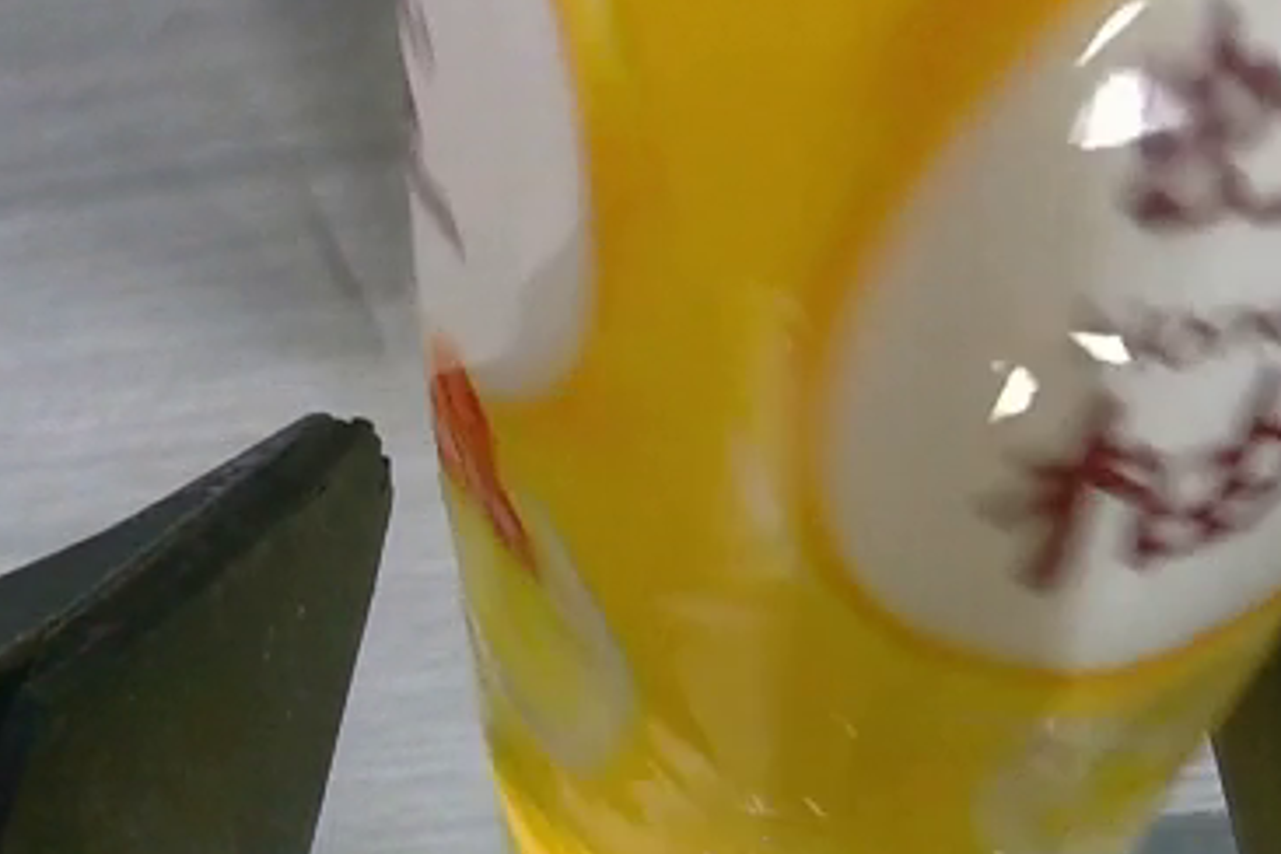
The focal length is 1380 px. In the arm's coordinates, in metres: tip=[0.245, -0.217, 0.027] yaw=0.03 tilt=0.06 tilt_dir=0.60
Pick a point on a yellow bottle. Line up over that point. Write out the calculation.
Yellow bottle: at (1016, 204)
Going straight down, the gripper lands at: (768, 345)
Error right in the image: about 0.009 m
Error up in the image: about 0.081 m
Image right, in the arm's axes = (cos(yaw), sin(yaw)) = (cos(0.03), sin(0.03)) = (1.000, 0.030)
Image up, in the arm's axes = (-sin(yaw), cos(yaw)) = (-0.030, 1.000)
Move = error right * image right + error up * image up = 0.009 * (1.000, 0.030) + 0.081 * (-0.030, 1.000) = (0.007, 0.081) m
Goal = tip + move = (0.245, -0.217) + (0.007, 0.081) = (0.252, -0.136) m
Length of the move = sqrt(0.007^2 + 0.081^2) = 0.081 m
Lined up already (within 0.02 m)? 0.081 >= 0.02, so no
